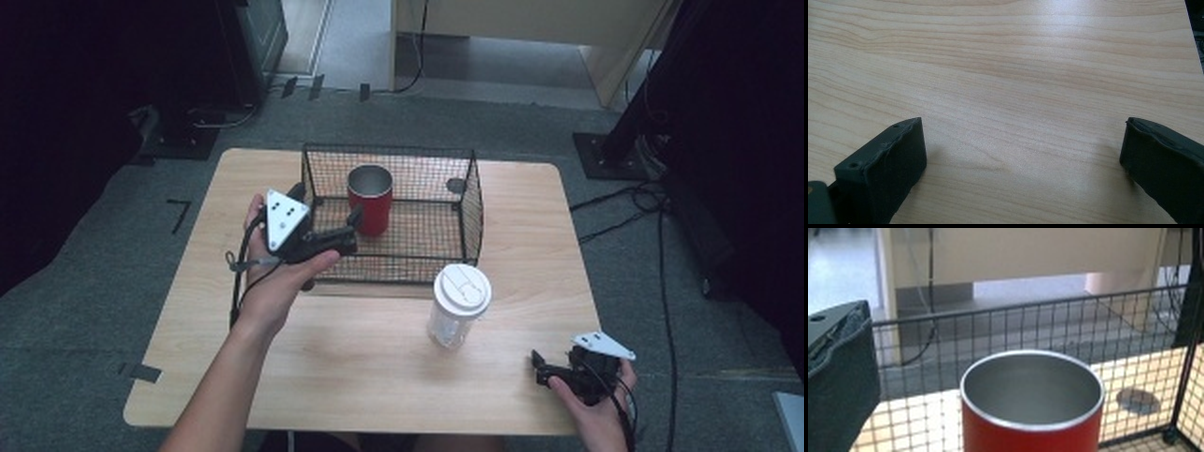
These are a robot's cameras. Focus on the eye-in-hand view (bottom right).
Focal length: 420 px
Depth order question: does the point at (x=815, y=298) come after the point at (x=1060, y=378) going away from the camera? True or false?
true
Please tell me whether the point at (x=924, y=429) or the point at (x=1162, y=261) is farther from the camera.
Checking the point at (x=924, y=429) against the point at (x=1162, y=261), the farther from the camera turns out to be the point at (x=1162, y=261).
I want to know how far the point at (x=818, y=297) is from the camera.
The camera depth at the point at (x=818, y=297) is 2.21 metres.
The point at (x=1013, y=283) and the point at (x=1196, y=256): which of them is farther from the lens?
In terms of distance to the camera, between the point at (x=1013, y=283) and the point at (x=1196, y=256) the larger belongs to the point at (x=1013, y=283).
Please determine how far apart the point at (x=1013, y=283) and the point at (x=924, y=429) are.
A straight line from the point at (x=1013, y=283) to the point at (x=924, y=429) would be 2.05 metres long.
